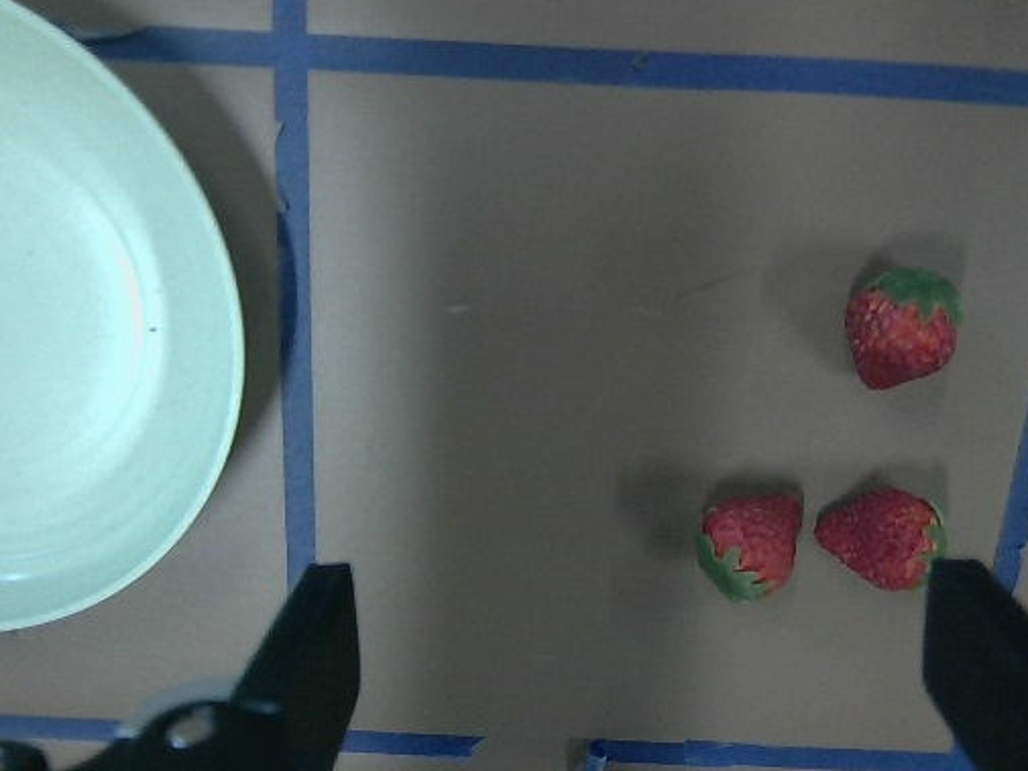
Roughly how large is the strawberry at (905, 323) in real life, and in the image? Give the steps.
Real span ≈ 3.1 cm
Edge pixels: (849, 342), (958, 306)
Span in pixels = √((958 - 849)² + (342 - 306)²) = 115 px
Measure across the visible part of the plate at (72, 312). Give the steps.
Real span ≈ 16.7 cm
Edge pixels: (73, 43), (73, 613)
Span in pixels = 613 - 43 = 570 px
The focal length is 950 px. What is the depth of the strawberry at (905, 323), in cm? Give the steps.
Distance = focal length × real span / span in pixels = 950 × 3.1 / 115 = 25.6 cm
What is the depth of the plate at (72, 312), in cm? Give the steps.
Distance = focal length × real span / span in pixels = 950 × 16.7 / 570 = 27.8 cm
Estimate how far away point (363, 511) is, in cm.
31.3
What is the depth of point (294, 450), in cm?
30.6
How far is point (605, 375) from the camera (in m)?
0.30
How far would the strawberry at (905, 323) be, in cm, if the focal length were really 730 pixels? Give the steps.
Distance = focal length × real span / span in pixels = 730 × 3.1 / 115 = 19.7 cm
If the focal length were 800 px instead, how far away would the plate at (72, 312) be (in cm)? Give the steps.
Distance = focal length × real span / span in pixels = 800 × 16.7 / 570 = 23.4 cm
